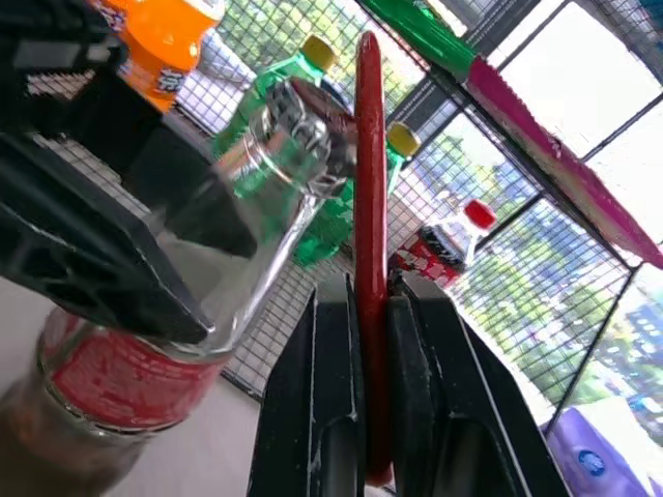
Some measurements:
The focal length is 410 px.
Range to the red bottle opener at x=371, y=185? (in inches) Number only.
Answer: 3.4
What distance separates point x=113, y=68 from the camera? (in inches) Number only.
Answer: 5.1
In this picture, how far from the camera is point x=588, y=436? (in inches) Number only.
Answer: 17.6
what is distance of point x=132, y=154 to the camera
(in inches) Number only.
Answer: 5.6
